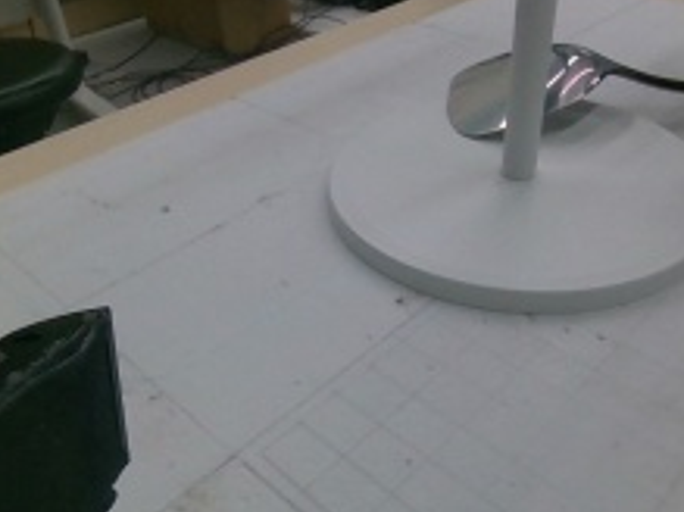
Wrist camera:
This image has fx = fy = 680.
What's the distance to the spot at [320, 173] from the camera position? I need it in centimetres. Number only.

41.2

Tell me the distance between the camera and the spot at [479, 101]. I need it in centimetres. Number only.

44.4

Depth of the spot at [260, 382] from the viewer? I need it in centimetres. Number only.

27.8

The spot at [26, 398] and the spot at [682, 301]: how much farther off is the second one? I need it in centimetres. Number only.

22.9

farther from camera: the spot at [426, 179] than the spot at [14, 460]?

Yes

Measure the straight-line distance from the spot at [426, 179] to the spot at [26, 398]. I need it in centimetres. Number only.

32.1

